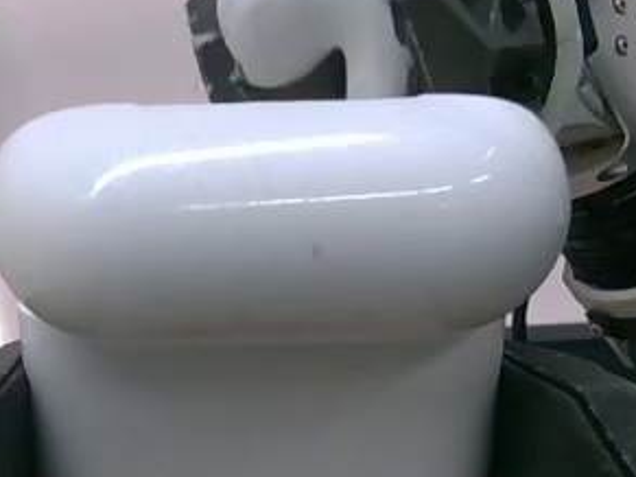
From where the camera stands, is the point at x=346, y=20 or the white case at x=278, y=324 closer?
the white case at x=278, y=324
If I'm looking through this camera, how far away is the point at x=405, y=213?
0.073 m
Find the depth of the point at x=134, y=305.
0.072 m
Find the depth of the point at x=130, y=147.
0.072 m
